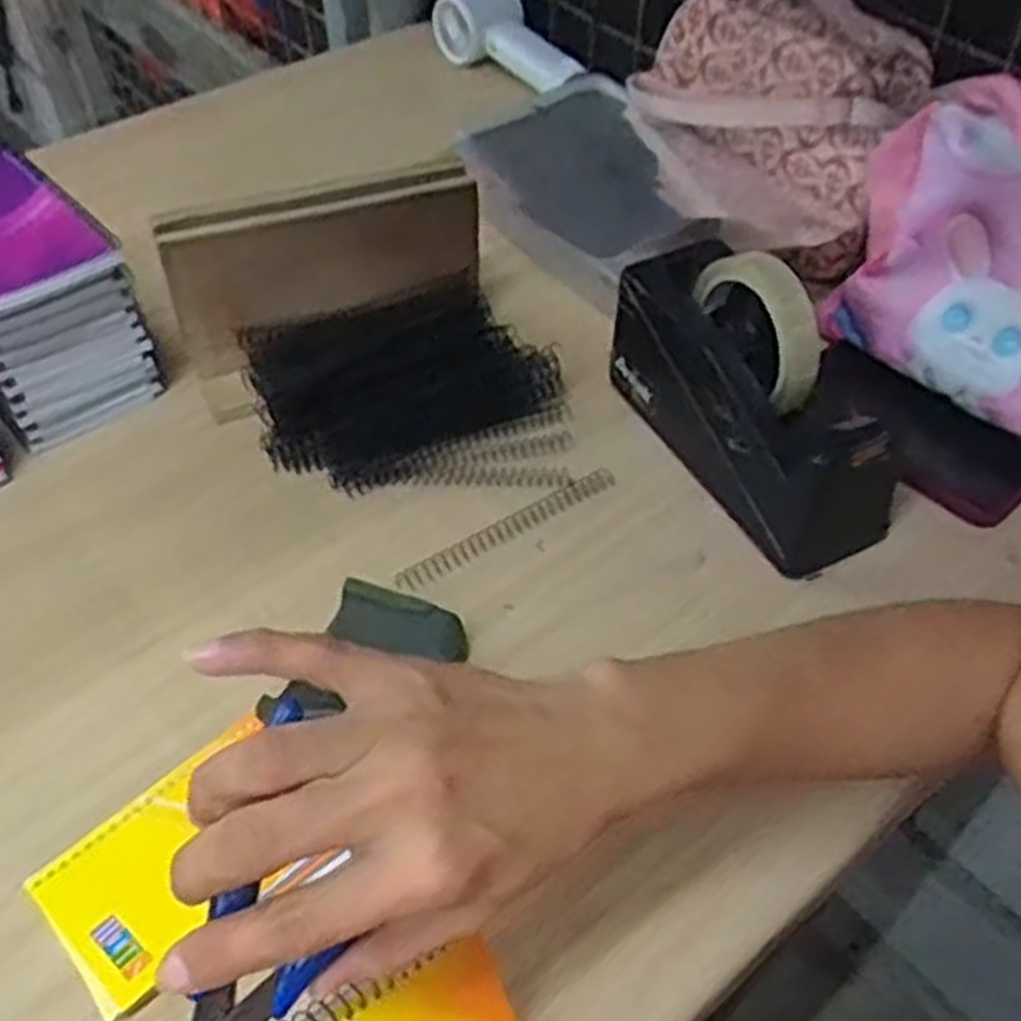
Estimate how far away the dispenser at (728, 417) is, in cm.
58.6
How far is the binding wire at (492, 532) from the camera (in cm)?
59.0
